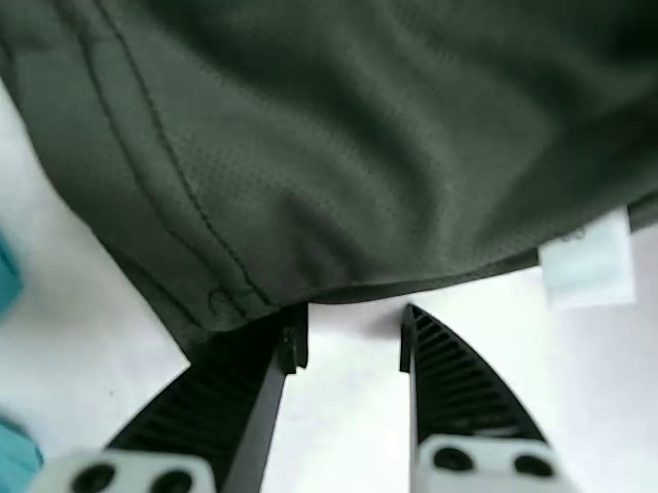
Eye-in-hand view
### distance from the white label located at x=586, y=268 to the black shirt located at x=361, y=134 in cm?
6.4 centimetres

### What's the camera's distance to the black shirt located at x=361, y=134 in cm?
10.0 centimetres

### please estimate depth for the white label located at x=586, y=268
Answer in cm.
11.3 centimetres

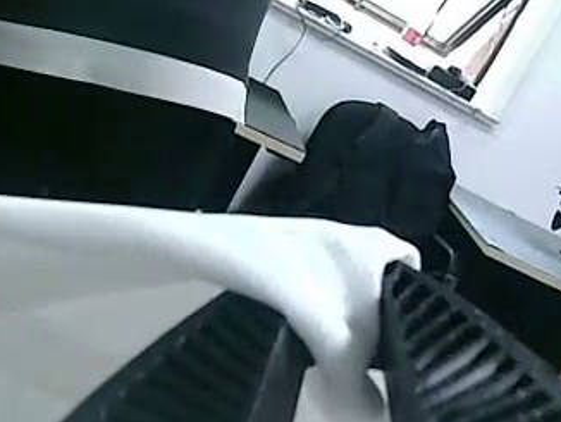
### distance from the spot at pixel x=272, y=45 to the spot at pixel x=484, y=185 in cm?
88.0 centimetres

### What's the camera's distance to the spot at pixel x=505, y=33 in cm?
249.0 centimetres

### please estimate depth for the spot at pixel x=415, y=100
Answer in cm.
253.9 centimetres

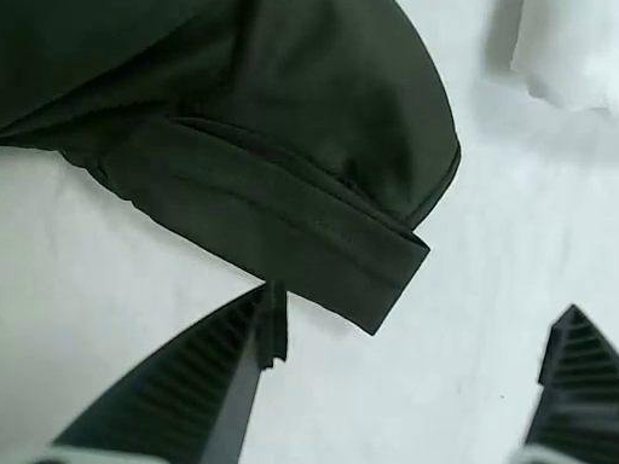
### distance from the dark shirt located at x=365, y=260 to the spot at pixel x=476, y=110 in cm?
7.3 centimetres

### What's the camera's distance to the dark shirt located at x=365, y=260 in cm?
21.0 centimetres

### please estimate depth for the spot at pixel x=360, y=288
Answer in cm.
21.3 centimetres

